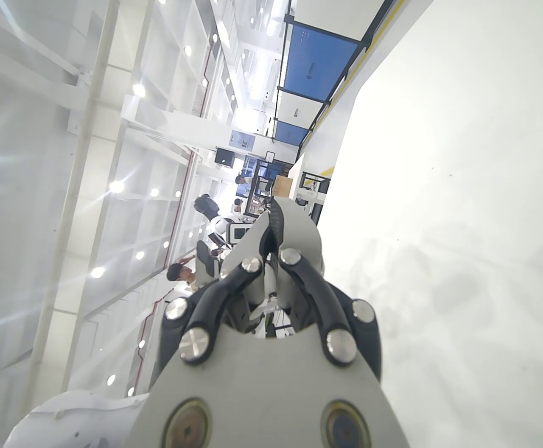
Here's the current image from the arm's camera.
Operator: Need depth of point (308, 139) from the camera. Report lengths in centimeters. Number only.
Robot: 491.2
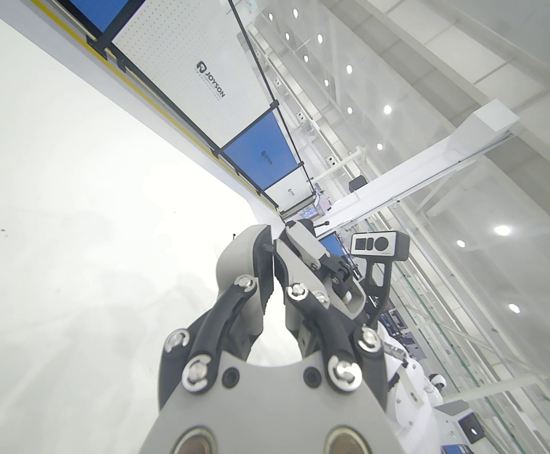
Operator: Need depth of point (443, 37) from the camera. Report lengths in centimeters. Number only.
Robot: 221.0
